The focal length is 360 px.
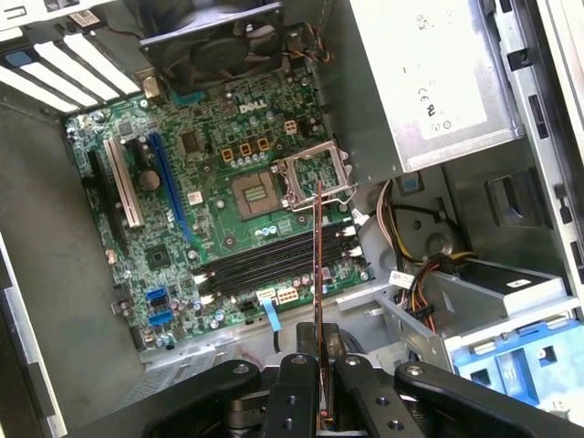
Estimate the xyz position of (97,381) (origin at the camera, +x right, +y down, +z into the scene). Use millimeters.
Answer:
(-155, 126, 283)

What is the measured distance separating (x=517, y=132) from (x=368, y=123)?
9.4 centimetres

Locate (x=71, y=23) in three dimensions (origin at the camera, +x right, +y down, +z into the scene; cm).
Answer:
(-12.8, -11.6, 20.7)

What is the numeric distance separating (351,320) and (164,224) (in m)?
0.215

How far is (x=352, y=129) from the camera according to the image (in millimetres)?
297

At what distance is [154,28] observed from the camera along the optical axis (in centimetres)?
21.8

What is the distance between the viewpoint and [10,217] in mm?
248

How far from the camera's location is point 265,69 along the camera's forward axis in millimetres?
304

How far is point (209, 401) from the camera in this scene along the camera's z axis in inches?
3.77

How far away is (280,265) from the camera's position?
0.354 meters

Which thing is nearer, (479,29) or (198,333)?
(479,29)

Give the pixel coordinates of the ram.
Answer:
(318, 265)

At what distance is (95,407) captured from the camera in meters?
0.272

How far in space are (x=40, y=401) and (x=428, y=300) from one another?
31.3 centimetres

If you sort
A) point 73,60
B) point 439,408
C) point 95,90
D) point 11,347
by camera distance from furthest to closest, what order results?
point 95,90 > point 73,60 > point 11,347 > point 439,408

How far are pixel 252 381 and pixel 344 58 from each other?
0.766 ft

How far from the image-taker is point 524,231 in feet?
0.852

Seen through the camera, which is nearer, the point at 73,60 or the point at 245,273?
the point at 73,60
